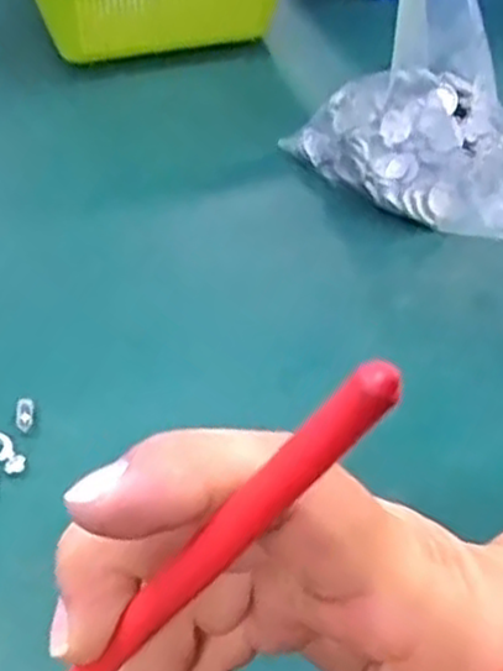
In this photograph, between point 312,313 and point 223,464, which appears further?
point 312,313

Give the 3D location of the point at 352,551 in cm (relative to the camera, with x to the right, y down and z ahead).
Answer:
(1.8, 3.9, 15.7)

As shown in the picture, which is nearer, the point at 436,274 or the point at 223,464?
the point at 223,464

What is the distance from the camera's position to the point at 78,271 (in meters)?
0.453

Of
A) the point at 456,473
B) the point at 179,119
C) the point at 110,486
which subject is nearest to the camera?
the point at 110,486

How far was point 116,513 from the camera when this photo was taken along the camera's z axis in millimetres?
148

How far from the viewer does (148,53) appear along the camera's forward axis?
0.599 meters

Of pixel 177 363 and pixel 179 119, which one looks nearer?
pixel 177 363

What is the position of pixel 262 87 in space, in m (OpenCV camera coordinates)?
(0.009, -0.156, 0.588)

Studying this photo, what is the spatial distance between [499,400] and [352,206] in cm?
15.2

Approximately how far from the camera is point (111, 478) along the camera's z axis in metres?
0.151

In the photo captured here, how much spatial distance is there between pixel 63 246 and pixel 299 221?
12.4 cm

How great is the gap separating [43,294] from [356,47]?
12.86 inches

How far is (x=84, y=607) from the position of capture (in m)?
0.166

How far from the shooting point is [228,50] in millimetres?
612

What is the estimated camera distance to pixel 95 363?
41.1cm

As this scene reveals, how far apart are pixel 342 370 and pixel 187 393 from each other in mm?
70

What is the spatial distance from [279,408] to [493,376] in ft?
0.333

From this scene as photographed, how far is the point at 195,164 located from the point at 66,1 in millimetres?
125

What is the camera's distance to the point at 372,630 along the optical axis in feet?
0.537

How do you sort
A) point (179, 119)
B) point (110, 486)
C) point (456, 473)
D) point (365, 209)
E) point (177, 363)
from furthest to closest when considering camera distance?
1. point (179, 119)
2. point (365, 209)
3. point (177, 363)
4. point (456, 473)
5. point (110, 486)

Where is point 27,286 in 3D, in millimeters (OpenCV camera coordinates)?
(-108, -23, 448)

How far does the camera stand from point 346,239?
474 mm
